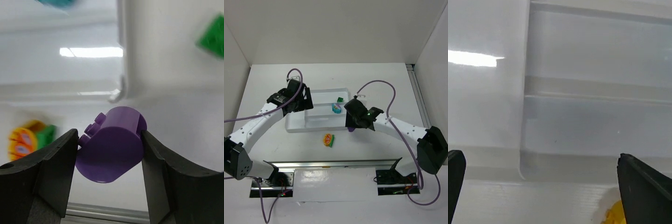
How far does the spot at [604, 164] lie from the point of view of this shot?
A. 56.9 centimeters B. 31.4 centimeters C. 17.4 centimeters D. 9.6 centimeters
B
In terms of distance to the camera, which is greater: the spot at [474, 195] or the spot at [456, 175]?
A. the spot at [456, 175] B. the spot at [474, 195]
B
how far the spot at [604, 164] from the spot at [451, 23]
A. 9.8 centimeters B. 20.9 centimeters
B
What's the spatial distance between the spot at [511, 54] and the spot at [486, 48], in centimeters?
2.4 centimeters
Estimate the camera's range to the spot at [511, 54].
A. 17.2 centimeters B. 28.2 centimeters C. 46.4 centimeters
B
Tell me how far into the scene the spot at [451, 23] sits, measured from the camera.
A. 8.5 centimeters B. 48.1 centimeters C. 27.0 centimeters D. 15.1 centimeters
C
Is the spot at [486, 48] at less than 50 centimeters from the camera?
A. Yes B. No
A
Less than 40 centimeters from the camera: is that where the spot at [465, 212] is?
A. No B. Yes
B
